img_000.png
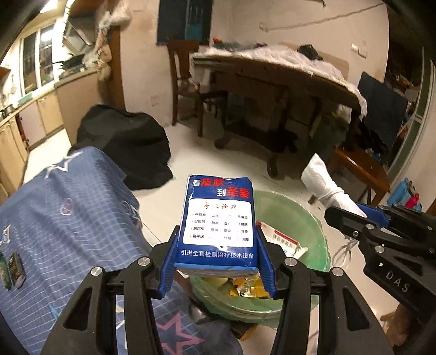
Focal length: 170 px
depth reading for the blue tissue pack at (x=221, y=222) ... 4.1 inches
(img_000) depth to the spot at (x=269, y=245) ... 3.6 inches
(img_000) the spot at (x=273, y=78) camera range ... 20.9 inches
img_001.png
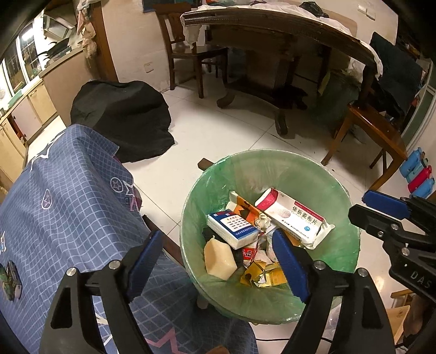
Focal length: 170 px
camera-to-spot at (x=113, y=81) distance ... 36.6 inches
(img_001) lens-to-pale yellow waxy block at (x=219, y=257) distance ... 8.3 inches
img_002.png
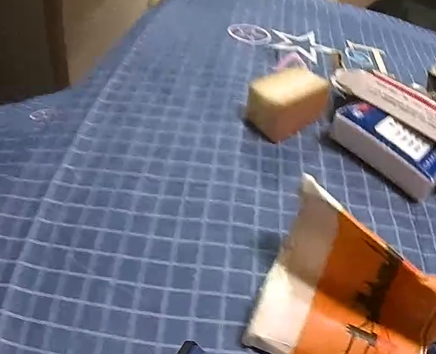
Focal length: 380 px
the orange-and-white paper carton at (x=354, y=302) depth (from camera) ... 5.6 inches
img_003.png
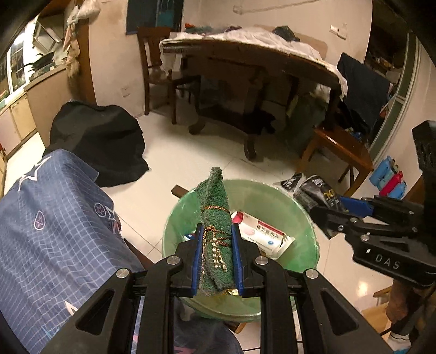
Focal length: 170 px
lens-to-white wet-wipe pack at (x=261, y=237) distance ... 12.1 inches
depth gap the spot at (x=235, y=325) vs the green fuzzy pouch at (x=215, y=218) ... 7.9 inches
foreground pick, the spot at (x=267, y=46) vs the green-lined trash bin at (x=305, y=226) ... the green-lined trash bin at (x=305, y=226)
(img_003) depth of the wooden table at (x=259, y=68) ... 23.8 inches
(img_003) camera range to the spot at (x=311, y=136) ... 46.7 inches
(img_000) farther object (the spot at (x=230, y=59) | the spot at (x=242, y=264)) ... the spot at (x=230, y=59)
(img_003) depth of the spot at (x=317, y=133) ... 28.4 inches
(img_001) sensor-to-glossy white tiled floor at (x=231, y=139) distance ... 38.5 inches
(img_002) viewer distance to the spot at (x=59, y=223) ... 7.0 inches
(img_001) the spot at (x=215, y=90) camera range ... 53.7 inches
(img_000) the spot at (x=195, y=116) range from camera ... 72.2 inches
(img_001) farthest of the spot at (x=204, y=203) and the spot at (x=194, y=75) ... the spot at (x=194, y=75)
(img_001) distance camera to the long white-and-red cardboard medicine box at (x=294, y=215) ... 10.4 inches
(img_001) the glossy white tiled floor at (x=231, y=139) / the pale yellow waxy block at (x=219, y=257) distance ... 33.8 inches
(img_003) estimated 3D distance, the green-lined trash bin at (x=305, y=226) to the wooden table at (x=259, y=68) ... 27.4 inches
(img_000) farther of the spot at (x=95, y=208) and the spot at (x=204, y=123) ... the spot at (x=204, y=123)
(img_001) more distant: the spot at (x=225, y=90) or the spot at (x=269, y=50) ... the spot at (x=225, y=90)
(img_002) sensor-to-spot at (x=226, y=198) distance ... 7.5 inches
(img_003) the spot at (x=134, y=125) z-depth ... 43.3 inches
